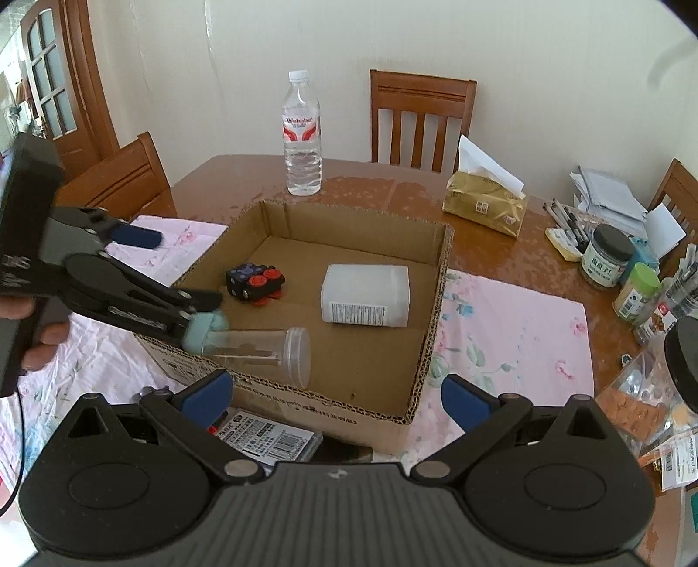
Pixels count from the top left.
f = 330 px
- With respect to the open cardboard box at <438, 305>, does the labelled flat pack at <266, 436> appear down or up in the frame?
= down
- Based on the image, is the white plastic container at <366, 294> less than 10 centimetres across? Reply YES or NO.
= YES
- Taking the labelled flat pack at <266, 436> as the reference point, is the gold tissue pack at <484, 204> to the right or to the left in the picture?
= right
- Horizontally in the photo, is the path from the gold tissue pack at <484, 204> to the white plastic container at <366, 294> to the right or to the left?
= left
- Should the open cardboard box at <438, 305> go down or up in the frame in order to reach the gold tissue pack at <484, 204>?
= up
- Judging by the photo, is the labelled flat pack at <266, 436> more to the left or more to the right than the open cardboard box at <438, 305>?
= left
